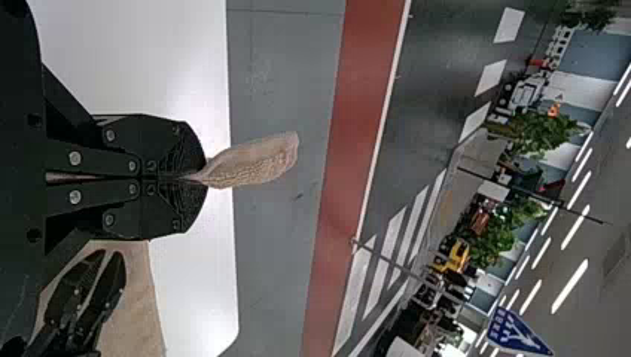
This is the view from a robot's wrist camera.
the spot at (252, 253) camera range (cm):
223
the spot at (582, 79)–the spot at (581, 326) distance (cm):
1077
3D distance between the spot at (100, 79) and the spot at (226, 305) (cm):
62
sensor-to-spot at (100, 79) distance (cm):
41
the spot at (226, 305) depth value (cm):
83
